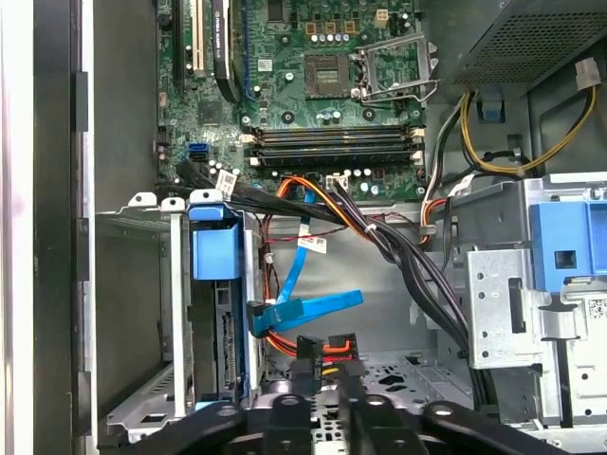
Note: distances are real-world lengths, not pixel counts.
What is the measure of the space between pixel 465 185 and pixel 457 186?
0.015 metres

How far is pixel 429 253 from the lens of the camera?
0.986ft

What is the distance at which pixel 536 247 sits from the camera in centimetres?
19.1

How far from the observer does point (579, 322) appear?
19.3cm

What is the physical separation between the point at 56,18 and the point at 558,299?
295mm

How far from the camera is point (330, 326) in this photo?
0.352 meters

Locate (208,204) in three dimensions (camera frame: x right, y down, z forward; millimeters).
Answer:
(-50, -15, 202)

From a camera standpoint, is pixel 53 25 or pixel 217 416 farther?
pixel 53 25

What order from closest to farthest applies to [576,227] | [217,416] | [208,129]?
1. [217,416]
2. [576,227]
3. [208,129]

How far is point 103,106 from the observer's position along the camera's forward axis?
0.223 meters

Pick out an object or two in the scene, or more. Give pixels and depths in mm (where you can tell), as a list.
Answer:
- blue flat cable (313, 304)
- black cable connector (306, 349)
- disk (226, 345): 202 mm

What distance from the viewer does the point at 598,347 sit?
7.66 inches

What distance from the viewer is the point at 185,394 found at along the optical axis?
0.199 m

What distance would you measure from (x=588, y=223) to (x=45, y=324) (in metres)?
0.272

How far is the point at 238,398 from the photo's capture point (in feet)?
0.655

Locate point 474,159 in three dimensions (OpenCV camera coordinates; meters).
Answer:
(0.146, -0.061, 0.316)

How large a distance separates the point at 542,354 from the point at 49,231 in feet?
0.839

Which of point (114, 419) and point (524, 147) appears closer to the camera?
point (114, 419)
